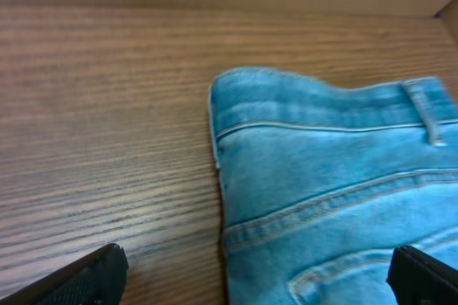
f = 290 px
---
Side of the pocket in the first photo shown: right.
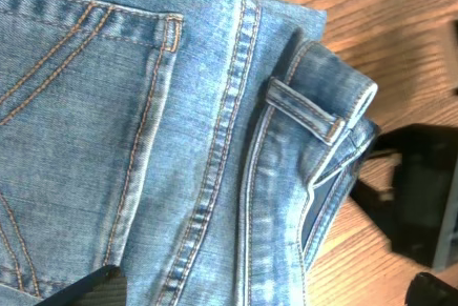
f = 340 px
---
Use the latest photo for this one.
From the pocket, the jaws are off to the right as seen in the photo.
